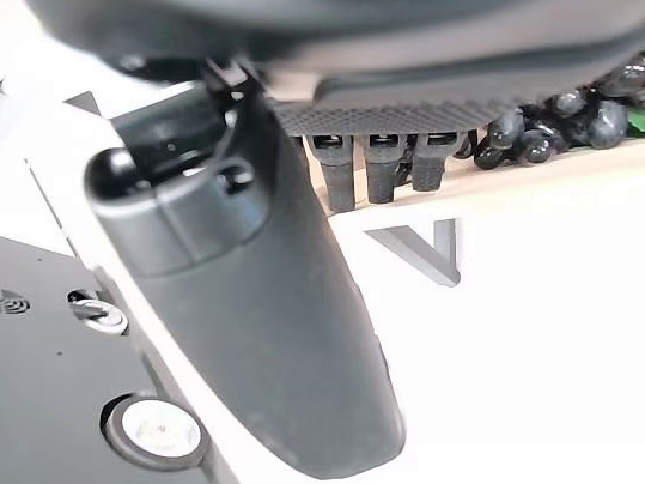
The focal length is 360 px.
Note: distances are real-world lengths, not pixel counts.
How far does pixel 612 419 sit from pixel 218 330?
48.9cm

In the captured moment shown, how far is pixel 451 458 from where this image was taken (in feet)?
1.495

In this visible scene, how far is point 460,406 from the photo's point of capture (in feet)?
1.538

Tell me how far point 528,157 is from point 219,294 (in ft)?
0.742

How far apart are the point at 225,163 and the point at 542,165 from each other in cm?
22.1

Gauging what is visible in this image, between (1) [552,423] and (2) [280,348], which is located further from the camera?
(1) [552,423]

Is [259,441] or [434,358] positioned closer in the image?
[259,441]

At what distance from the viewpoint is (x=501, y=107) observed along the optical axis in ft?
0.218

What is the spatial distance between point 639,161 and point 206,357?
204 millimetres

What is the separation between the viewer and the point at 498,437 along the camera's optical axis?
17.02 inches

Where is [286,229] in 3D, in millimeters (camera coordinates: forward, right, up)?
(60, -6, 2)

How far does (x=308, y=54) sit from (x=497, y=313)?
503 millimetres

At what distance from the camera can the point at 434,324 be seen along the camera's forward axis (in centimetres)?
52.2

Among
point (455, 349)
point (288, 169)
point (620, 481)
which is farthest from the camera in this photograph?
point (455, 349)

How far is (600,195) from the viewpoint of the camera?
0.145m

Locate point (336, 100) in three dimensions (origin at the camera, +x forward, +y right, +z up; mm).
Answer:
(63, 3, 25)

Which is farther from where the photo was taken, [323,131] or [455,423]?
[455,423]

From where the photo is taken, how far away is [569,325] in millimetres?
425

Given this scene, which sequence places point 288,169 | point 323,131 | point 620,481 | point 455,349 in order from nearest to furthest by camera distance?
point 288,169 → point 323,131 → point 620,481 → point 455,349

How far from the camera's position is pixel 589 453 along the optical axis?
379 mm

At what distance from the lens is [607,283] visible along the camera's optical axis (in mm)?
413

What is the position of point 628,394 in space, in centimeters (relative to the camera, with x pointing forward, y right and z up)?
(37.4, 33.1, -16.5)
